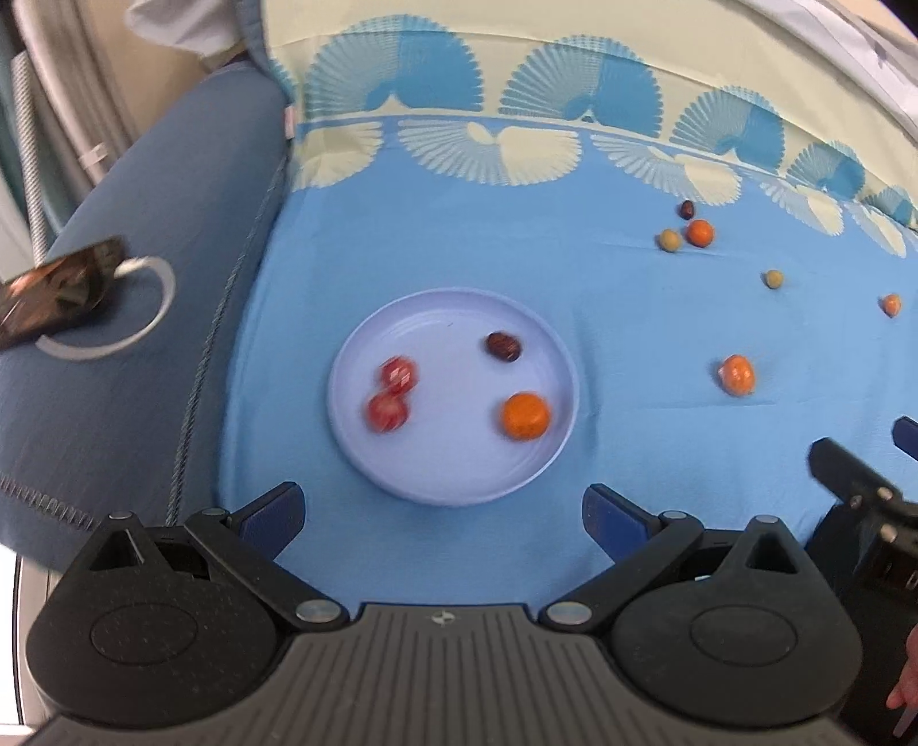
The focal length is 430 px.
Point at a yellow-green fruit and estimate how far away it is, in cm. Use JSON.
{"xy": [667, 239], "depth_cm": 43.7}
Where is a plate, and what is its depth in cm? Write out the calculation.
Location: (451, 454)
Edge pixels: (327, 397), (578, 397)
Span in the image = 578 − 327 = 251 px
Real span ≈ 19.8 cm
Distance from the camera = focal length × real span / span in the image = 430 × 19.8 / 251 = 33.9 cm
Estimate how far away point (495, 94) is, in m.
0.523
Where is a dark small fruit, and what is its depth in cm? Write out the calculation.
Location: (502, 345)
Edge pixels: (487, 338), (520, 354)
Span in the image = √((520 − 487)² + (354 − 338)²) = 37 px
Real span ≈ 3.1 cm
Distance from the camera = focal length × real span / span in the image = 430 × 3.1 / 37 = 36.0 cm
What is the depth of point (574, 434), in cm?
33.3
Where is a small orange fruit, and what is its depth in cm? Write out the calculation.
Location: (524, 415)
Edge pixels: (501, 416), (550, 416)
Span in the image = 550 − 501 = 49 px
Real span ≈ 3.8 cm
Distance from the camera = focal length × real span / span in the image = 430 × 3.8 / 49 = 33.3 cm
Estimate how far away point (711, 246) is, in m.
0.454
